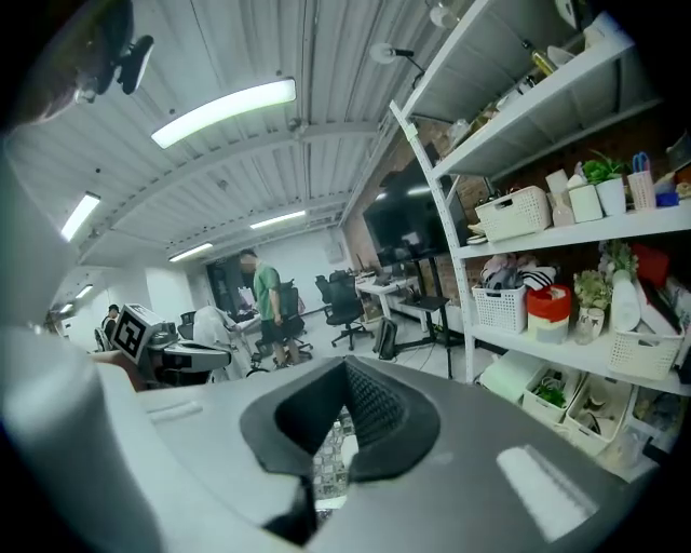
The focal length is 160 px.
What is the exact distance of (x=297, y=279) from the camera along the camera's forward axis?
4.557 metres

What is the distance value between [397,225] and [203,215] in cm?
348.3

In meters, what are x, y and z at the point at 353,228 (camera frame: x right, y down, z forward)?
(0.206, -1.245, 4.208)

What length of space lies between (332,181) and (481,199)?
2.820 metres

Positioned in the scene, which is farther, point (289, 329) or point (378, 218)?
point (289, 329)

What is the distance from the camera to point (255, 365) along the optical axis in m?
1.372

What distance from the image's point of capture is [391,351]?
1690mm

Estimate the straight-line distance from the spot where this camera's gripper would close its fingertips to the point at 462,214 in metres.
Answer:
1.048

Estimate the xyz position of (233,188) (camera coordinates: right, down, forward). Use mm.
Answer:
(-1856, -1438, 2183)

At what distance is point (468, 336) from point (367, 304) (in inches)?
99.73

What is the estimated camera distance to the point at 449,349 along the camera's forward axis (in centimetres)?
131.2

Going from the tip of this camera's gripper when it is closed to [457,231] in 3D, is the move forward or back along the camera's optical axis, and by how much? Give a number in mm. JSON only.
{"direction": "forward", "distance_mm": 747}

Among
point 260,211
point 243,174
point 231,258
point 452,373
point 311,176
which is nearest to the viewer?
point 452,373

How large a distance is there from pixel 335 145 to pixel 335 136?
468 mm

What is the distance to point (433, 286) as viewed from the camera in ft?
6.221

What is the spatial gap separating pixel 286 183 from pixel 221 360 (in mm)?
3150

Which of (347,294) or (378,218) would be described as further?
(347,294)

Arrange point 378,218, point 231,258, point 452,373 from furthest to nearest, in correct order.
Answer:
1. point 231,258
2. point 378,218
3. point 452,373

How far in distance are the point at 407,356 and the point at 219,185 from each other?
3519 mm

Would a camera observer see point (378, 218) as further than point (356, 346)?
No

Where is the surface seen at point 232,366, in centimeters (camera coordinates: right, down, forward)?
(-109.1, 88.3, 125.3)

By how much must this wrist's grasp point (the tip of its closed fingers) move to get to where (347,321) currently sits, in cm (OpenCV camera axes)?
(2.5, 60.9, 215.9)

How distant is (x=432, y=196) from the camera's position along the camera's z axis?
3.181ft

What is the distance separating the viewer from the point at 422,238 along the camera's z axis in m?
1.209

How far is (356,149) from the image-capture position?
2.248 meters

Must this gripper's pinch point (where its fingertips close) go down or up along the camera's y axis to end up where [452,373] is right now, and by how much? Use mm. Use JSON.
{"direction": "down", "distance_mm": 805}

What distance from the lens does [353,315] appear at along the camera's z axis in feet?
7.469
